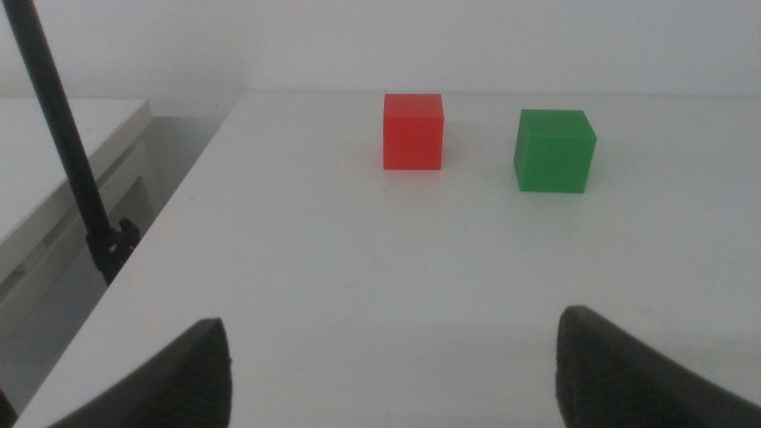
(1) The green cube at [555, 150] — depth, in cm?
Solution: 41.5cm.
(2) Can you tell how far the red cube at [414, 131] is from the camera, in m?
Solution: 0.453m.
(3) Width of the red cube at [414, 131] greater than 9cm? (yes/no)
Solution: No.
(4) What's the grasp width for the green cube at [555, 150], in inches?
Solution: 2.4in.
